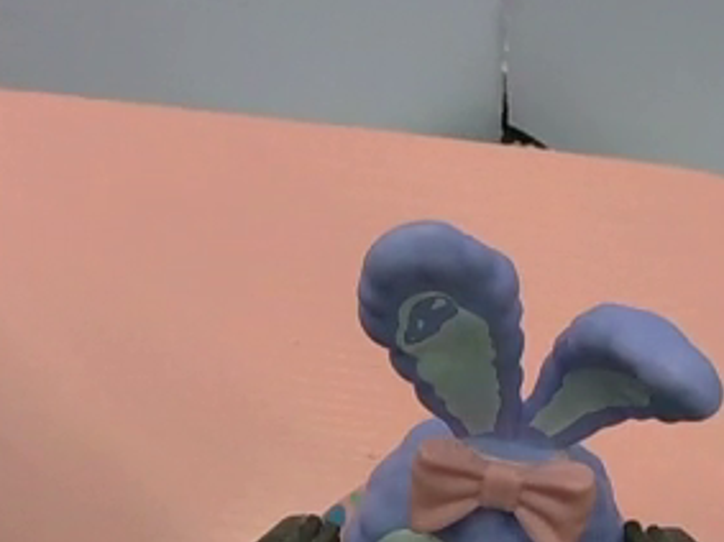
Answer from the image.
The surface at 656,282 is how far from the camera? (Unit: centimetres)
Approximately 23.3 cm

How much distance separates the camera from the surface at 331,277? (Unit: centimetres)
Approximately 24.8 cm

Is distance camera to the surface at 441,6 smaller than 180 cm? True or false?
True

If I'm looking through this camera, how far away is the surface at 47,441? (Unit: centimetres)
Approximately 23.0 cm

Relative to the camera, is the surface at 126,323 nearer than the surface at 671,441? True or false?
False

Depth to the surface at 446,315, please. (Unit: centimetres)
Approximately 12.2 cm

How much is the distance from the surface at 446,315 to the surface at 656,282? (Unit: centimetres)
Approximately 12.6 cm

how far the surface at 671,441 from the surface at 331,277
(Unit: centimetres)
Approximately 9.0 cm

